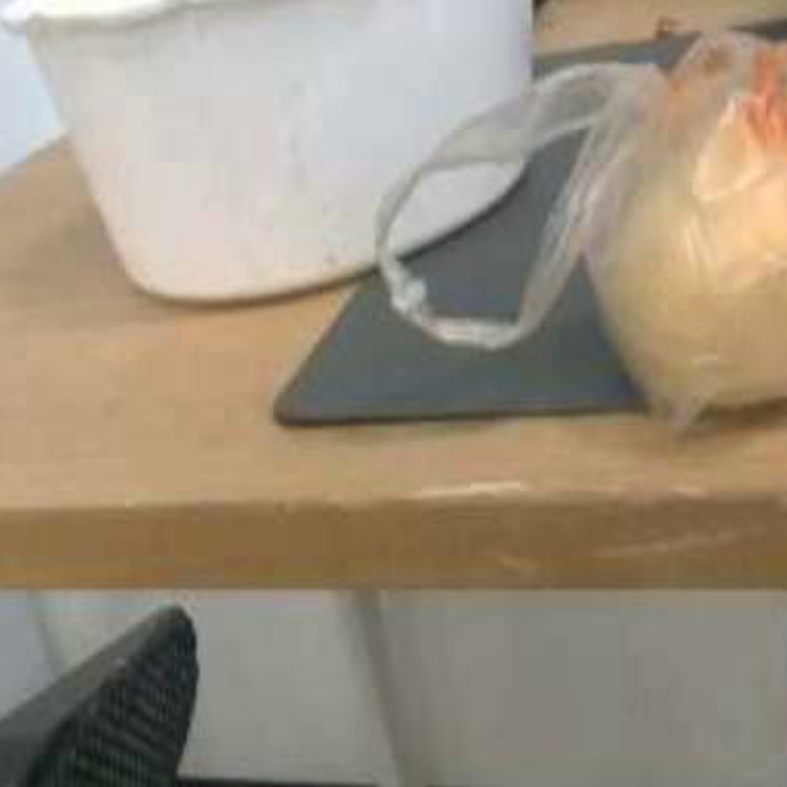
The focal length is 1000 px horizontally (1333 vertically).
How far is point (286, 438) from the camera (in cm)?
30.5
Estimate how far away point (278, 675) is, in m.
1.17
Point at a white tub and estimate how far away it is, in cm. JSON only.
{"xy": [249, 72], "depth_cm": 34.5}
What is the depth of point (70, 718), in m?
0.09
